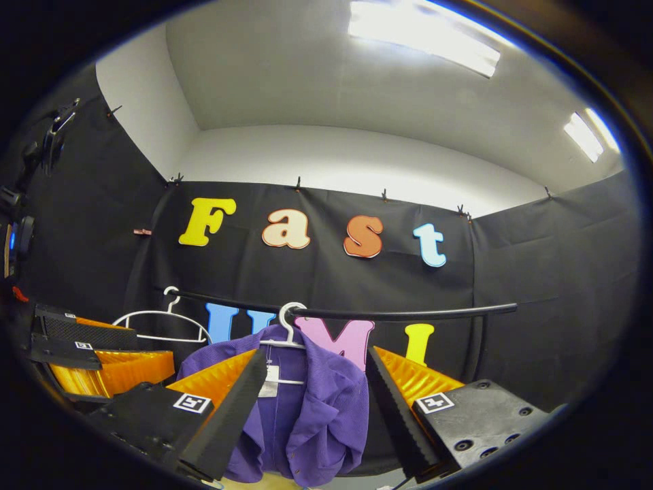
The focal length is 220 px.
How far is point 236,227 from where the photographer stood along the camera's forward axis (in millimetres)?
992

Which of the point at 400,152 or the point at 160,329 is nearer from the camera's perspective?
the point at 160,329

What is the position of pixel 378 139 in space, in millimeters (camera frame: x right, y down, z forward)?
(512, -1149, 1835)

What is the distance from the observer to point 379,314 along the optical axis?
35.9cm

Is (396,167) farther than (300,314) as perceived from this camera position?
Yes

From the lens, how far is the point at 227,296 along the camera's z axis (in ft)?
2.784

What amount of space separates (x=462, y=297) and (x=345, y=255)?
0.694 meters

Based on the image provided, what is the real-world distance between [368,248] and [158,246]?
42.15 inches

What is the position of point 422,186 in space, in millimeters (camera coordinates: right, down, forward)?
(779, -533, 1579)

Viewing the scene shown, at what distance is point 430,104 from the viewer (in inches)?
56.75

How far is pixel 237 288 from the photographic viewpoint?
2.854ft

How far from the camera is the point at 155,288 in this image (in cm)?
78.7

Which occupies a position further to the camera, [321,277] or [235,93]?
[235,93]

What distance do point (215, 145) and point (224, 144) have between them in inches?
4.03

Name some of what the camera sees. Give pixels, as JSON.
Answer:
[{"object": "side wall", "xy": [24, 197]}]

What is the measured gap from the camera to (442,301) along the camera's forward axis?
0.955m

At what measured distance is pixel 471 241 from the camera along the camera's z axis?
114.7 cm

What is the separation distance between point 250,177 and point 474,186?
2.014 meters
